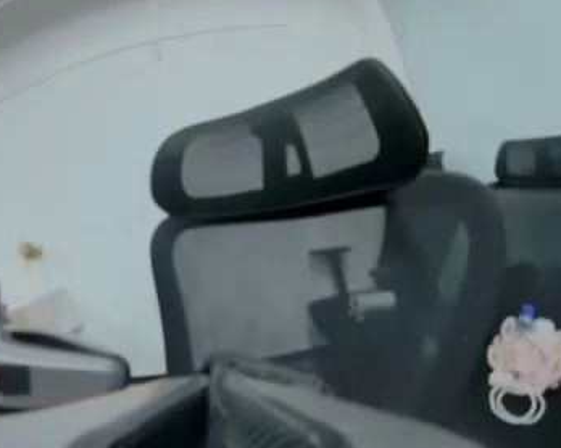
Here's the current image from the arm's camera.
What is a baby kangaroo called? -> A baby kangaroo is called a joey.
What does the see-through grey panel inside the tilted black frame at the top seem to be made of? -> It seems to be made of mesh fabric.
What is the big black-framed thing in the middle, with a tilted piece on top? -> An office chair.
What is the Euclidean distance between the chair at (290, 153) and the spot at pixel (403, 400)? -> 0.316 metres
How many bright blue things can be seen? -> Just one.
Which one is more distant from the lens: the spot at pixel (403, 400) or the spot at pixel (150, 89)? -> the spot at pixel (150, 89)
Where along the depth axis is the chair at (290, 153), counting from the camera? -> 0.310 metres
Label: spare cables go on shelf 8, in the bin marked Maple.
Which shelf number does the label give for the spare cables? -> The spare cables go on shelf 8.
